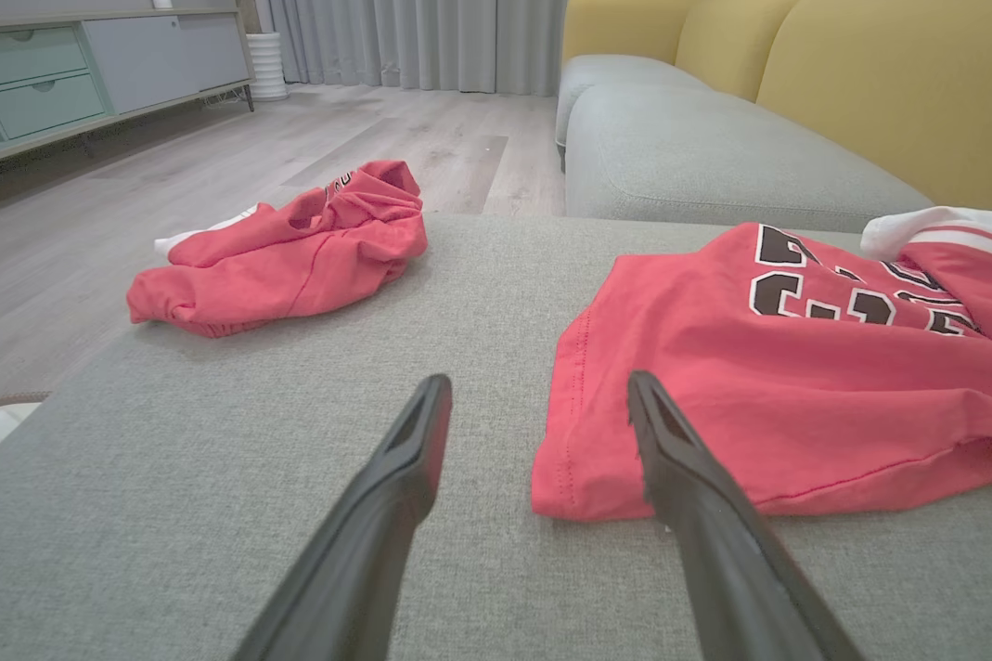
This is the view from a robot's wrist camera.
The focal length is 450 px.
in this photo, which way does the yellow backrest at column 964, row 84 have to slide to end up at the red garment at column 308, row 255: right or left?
left
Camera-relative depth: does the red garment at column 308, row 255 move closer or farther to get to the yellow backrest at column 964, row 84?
farther
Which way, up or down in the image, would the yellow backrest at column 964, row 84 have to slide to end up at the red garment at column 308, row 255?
down
